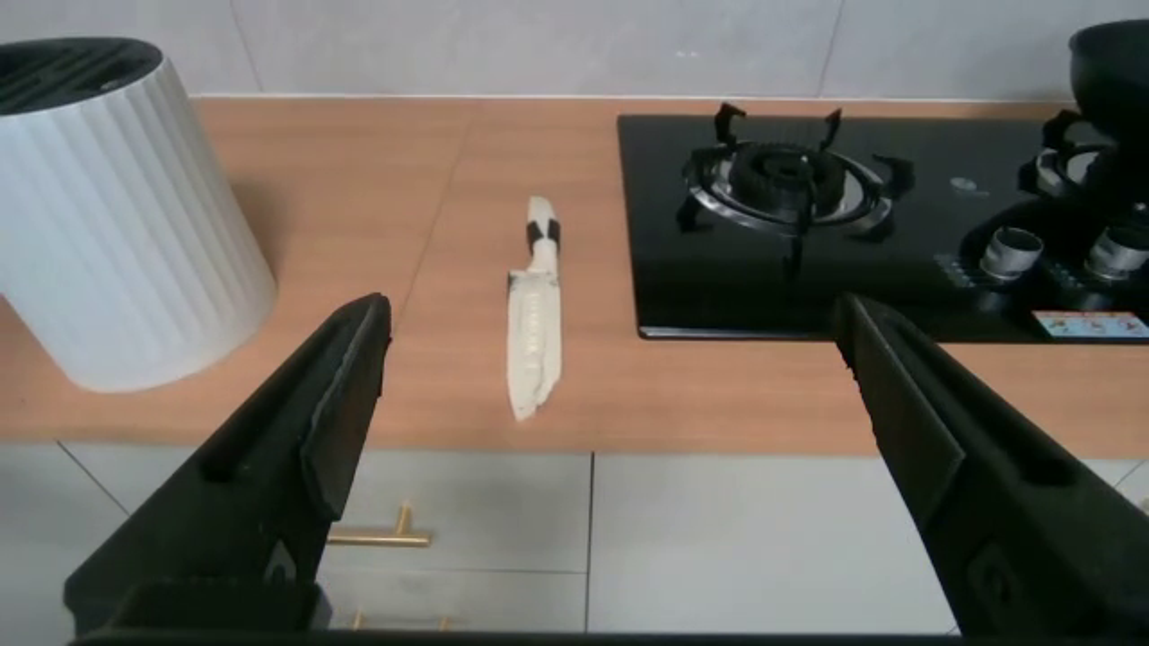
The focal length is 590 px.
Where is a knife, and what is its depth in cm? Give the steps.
Position in the image: (537, 311)
Endpoints: (508, 308), (561, 308)
Size in the image = 561 - 508 = 53 px
Real size: about 4.2 cm
Distance from the camera = focal length * real size / size in the image = 590 * 4.2 / 53 = 46.8 cm
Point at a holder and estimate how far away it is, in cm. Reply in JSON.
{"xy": [117, 216], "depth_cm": 35.4}
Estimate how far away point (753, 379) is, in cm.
43.7
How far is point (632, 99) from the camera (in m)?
0.85
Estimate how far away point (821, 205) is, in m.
0.60
